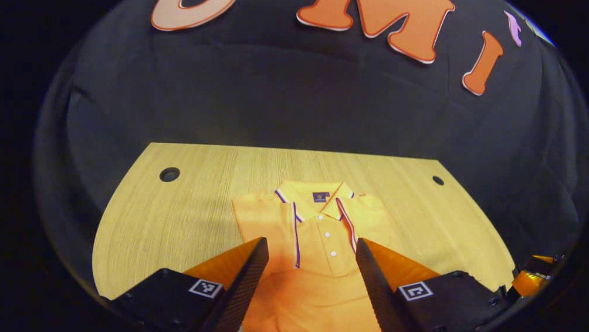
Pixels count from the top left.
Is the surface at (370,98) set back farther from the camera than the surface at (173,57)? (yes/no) Yes
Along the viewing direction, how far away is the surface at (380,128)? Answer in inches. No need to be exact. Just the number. 20
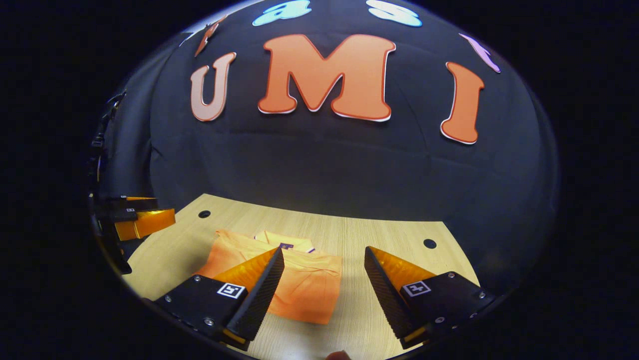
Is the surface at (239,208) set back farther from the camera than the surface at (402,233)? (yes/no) Yes
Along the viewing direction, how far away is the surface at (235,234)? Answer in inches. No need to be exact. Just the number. 16
